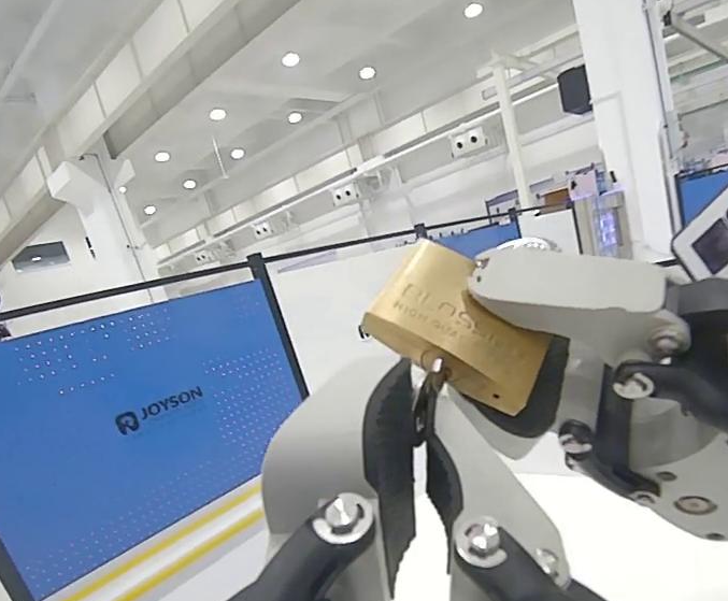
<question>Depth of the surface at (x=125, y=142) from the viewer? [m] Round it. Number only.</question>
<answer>7.5</answer>
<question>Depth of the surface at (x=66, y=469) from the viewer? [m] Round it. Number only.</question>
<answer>2.0</answer>
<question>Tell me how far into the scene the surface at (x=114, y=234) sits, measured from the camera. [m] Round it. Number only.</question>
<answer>6.9</answer>
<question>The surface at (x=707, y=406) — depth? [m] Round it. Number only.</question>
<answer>0.1</answer>
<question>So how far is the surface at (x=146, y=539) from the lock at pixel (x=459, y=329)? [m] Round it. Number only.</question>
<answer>2.4</answer>
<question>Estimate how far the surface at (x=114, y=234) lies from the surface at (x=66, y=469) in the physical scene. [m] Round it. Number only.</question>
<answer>5.5</answer>
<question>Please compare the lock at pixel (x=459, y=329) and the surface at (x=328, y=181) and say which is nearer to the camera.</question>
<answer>lock at pixel (x=459, y=329)</answer>
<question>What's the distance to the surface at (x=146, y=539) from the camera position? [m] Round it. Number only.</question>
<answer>2.1</answer>
